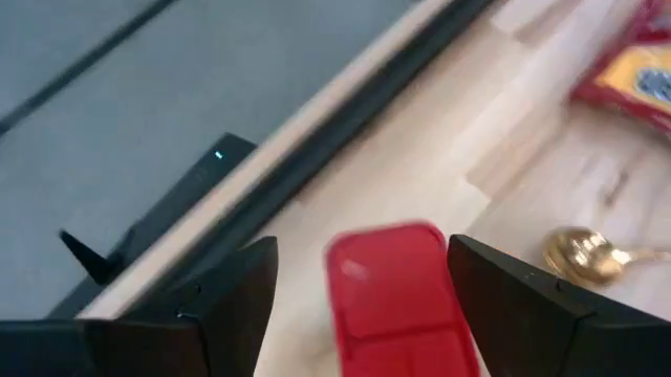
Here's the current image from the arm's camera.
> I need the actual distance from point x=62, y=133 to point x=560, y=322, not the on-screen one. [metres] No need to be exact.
distance from point x=62, y=133 to point x=560, y=322 is roughly 1.71 m
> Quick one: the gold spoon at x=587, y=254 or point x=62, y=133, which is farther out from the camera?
Of point x=62, y=133 and the gold spoon at x=587, y=254, the one with the larger depth is point x=62, y=133.
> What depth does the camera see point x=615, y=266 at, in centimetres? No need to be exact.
From where the picture was taken, point x=615, y=266 is about 18 cm away.
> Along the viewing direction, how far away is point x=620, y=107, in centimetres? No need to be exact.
The depth of point x=620, y=107 is 21 cm.
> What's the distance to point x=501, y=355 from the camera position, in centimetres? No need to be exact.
The camera sees point x=501, y=355 at a depth of 8 cm.
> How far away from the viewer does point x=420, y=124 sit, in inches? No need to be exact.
In camera coordinates, point x=420, y=124 has a depth of 9 in.
